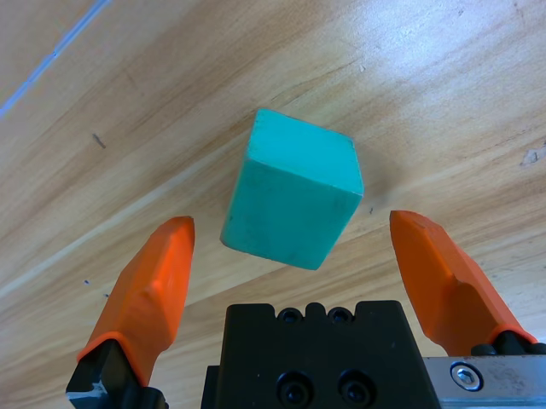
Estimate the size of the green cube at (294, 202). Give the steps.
Real size ≈ 5.5 cm
Opposite edges: (277, 260), (318, 127)
Apparent size = √((318 − 277)² + (260 − 127)²) = 139 px
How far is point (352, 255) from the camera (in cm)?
18.0
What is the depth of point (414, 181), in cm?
14.9
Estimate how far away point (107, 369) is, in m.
0.075
